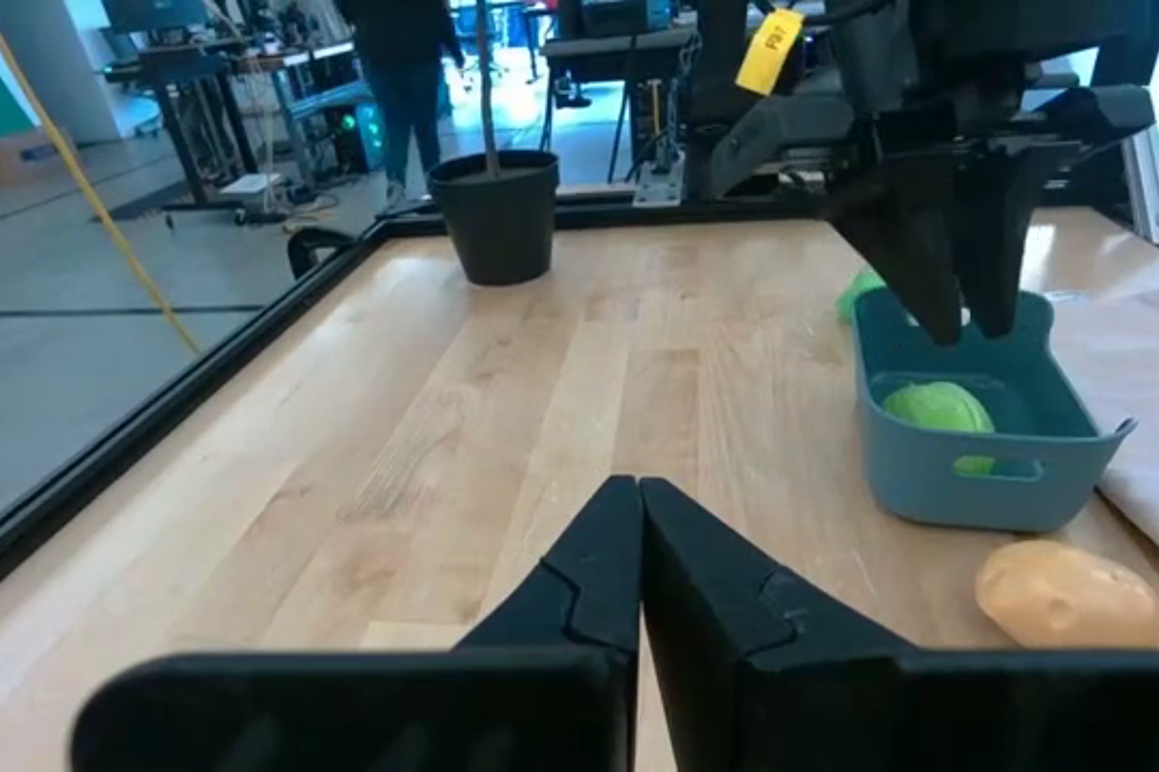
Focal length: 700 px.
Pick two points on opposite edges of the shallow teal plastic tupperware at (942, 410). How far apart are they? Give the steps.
Real span ≈ 11.0 cm
Endpoints: (860, 409), (1087, 412)
Apparent span = √((1087 − 860)² + (412 − 409)²) = 227 px
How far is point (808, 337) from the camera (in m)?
0.497
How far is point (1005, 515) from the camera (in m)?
0.303
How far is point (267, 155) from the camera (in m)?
4.576
